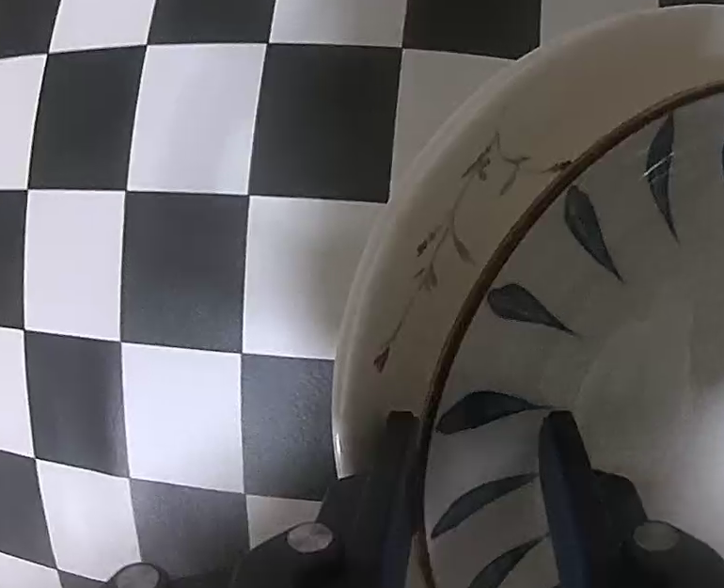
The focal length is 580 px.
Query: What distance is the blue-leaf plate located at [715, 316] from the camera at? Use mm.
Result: 165
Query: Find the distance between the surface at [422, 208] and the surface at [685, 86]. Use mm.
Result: 68
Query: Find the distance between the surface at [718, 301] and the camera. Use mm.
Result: 163
